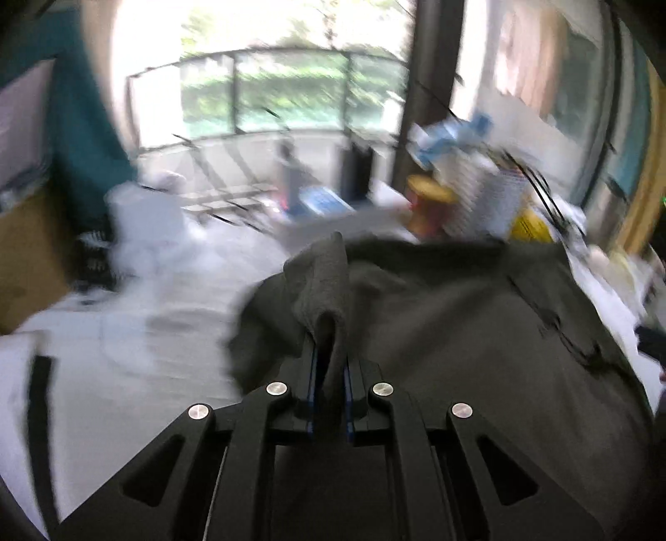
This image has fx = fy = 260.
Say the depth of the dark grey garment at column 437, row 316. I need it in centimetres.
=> 21.3
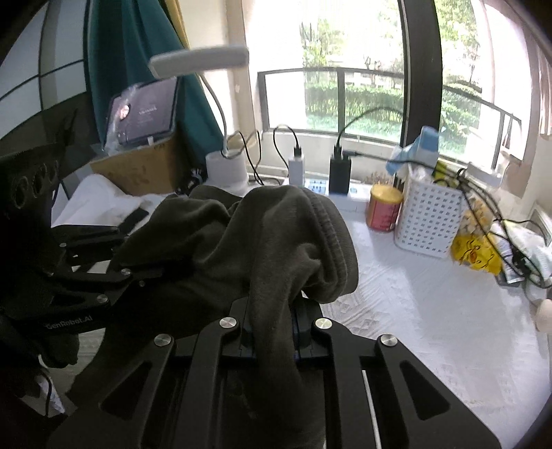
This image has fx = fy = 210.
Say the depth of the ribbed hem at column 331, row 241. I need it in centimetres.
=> 10.2
